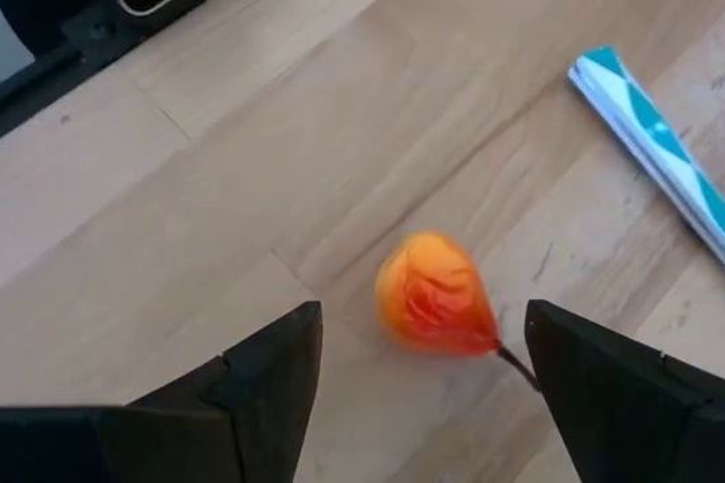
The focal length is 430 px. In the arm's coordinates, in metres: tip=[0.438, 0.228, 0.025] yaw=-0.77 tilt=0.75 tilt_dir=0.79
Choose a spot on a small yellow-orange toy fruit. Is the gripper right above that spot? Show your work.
Small yellow-orange toy fruit: pixel (434, 291)
Going straight down, the gripper lands at: (422, 317)
Gap right in the image ≈ 0.003 m
Gap up in the image ≈ 0.004 m
Image right, in the arm's axes = (cos(yaw), sin(yaw)) = (cos(-0.77), sin(-0.77)) = (0.718, -0.696)
Image up, in the arm's axes = (-sin(yaw), cos(yaw)) = (0.696, 0.718)
Move = gap right * image right + gap up * image up = 0.003 * (0.718, -0.696) + 0.004 * (0.696, 0.718) = (0.005, 0.001) m
New position = tip + move = (0.438, 0.228) + (0.005, 0.001) = (0.443, 0.229) m
Distance to move = sqrt(0.005^2 + 0.001^2) = 0.005 m
Lined up (within 0.02 m)? 0.005 < 0.02, so yes
